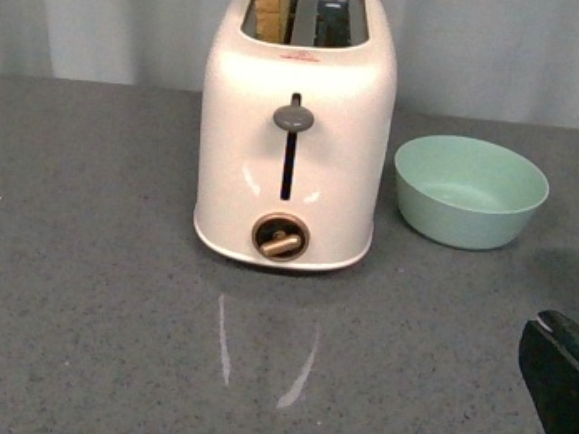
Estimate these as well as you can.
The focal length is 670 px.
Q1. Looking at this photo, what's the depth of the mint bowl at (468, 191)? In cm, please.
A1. roughly 62.3 cm

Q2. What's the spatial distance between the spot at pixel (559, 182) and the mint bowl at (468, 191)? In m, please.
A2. roughly 0.104 m

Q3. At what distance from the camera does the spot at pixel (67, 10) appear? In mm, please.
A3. roughly 703 mm

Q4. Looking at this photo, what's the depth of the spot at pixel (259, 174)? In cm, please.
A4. roughly 43.7 cm

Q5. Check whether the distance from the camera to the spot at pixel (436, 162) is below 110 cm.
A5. yes

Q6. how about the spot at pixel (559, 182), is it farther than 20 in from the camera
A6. yes

